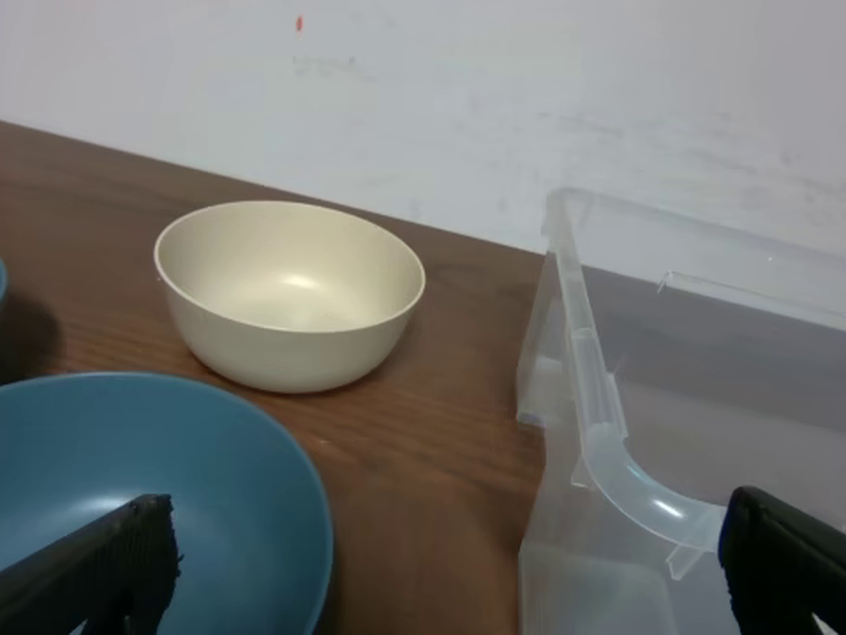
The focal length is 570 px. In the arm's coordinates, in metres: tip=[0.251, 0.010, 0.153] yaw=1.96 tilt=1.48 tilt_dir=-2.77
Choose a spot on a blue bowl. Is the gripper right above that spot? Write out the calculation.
Blue bowl: pixel (7, 466)
Spot straight below the gripper: below the picture
Gap right in the picture ≈ -0.152 m
Gap up in the picture ≈ 0.108 m
Picture right, in the arm's axes = (cos(yaw), sin(yaw)) = (cos(1.96), sin(1.96)) = (-0.379, 0.925)
Picture up, in the arm's axes = (-sin(yaw), cos(yaw)) = (-0.925, -0.379)
Move = gap right · picture right + gap up · picture up = -0.152 · (-0.379, 0.925) + 0.108 · (-0.925, -0.379) = (-0.042, -0.182) m
Target = tip + move = (0.251, 0.010) + (-0.042, -0.182) = (0.209, -0.172) m
Distance to move = √((-0.042)² + (-0.182)²) = 0.187 m
Lined up (within 0.02 m)? 0.187 ≥ 0.02, so no
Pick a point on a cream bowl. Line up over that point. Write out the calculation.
Cream bowl: pixel (295, 283)
Spot straight below the gripper: below the picture
Gap right in the picture ≈ -0.076 m
Gap up in the picture ≈ 0.324 m
Picture right, in the arm's axes = (cos(yaw), sin(yaw)) = (cos(1.96), sin(1.96)) = (-0.379, 0.925)
Picture up, in the arm's axes = (-sin(yaw), cos(yaw)) = (-0.925, -0.379)
Move = gap right · picture right + gap up · picture up = -0.076 · (-0.379, 0.925) + 0.324 · (-0.925, -0.379) = (-0.271, -0.193) m
Target = tip + move = (0.251, 0.010) + (-0.271, -0.193) = (-0.020, -0.183) m
Distance to move = √((-0.271)² + (-0.193)²) = 0.333 m
Lined up already (within 0.02 m)? 0.333 ≥ 0.02, so no
